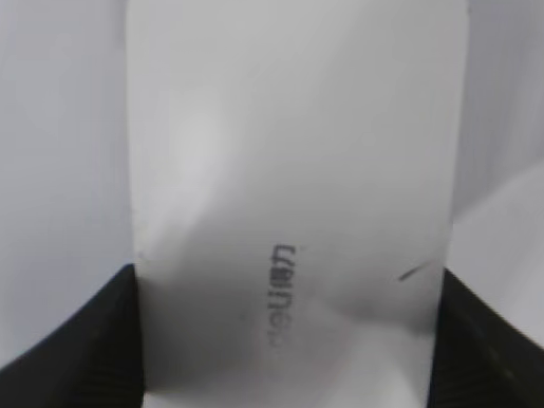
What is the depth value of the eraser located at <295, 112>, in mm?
approx. 90 millimeters
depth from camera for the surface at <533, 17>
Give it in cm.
approx. 12.9 centimeters
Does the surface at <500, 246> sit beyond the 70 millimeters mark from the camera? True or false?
true
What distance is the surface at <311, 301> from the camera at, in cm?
approx. 9.8 centimeters
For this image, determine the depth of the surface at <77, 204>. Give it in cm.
approx. 15.2 centimeters
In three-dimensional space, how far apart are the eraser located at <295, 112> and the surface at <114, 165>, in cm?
approx. 7.6 centimeters
